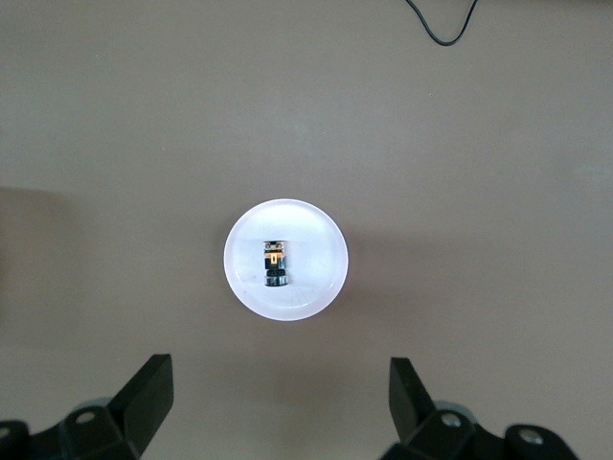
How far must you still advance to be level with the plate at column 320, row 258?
The plate at column 320, row 258 is 16 in ahead.

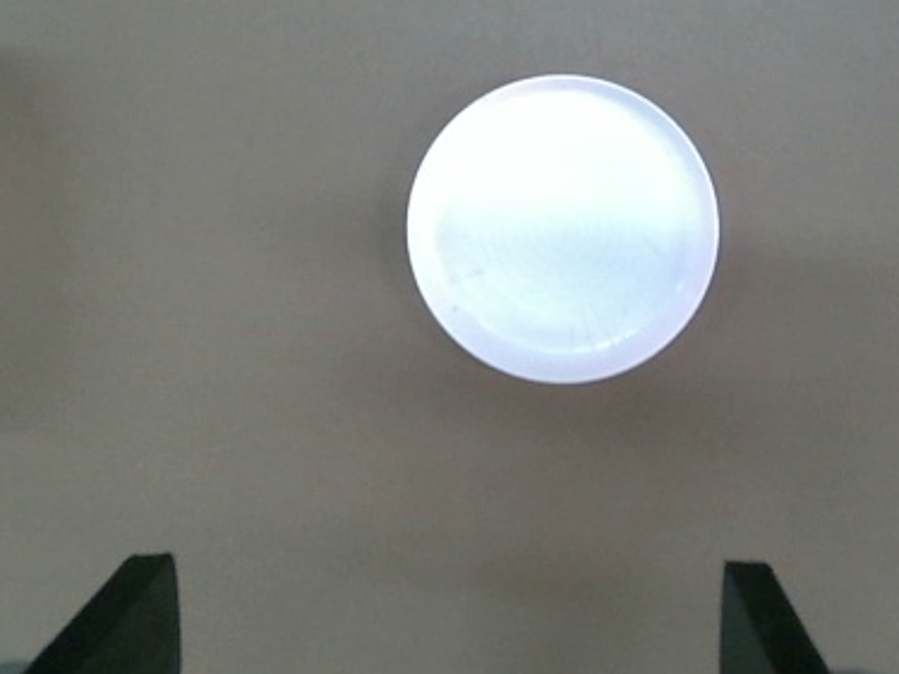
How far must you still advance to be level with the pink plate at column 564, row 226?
The pink plate at column 564, row 226 is 16 in ahead.

